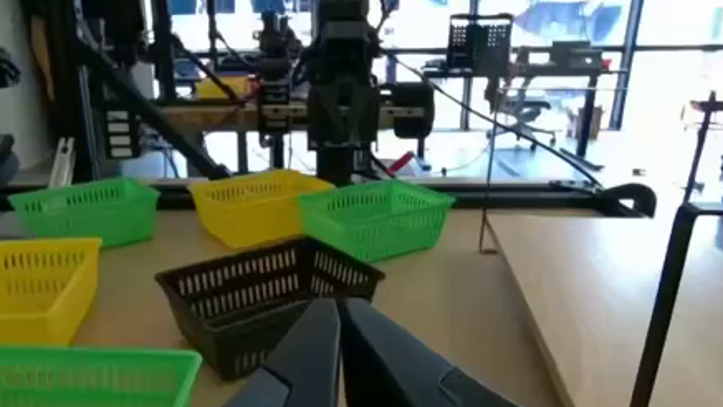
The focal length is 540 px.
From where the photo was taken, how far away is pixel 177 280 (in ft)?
1.438

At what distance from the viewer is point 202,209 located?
2.164ft

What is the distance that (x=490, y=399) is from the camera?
2.66 inches

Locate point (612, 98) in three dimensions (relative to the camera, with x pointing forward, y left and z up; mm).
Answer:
(3131, -1352, 563)

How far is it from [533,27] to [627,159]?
90.6 cm

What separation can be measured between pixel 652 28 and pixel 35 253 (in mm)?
3288

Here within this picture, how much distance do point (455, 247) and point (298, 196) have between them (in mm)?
191

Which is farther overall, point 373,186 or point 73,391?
point 373,186

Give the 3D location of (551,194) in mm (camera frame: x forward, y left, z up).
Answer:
(810, -270, 11)

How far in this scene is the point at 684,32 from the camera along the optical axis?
3.048 m

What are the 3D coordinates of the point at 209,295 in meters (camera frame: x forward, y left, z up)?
(0.457, 0.134, -0.081)

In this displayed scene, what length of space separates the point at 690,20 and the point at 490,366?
10.653 ft

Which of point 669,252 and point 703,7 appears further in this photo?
point 703,7

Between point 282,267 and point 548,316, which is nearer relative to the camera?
point 548,316

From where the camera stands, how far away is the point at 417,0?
3025 millimetres

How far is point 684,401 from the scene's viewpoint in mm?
303

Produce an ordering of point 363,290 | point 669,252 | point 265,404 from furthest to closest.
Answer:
point 363,290, point 669,252, point 265,404

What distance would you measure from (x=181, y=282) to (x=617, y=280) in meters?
0.362

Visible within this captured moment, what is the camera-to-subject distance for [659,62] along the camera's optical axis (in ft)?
10.037

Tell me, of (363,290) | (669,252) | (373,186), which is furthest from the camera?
(373,186)

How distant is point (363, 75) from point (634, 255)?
308mm

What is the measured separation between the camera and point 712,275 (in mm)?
460

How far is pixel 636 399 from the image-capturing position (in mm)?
226
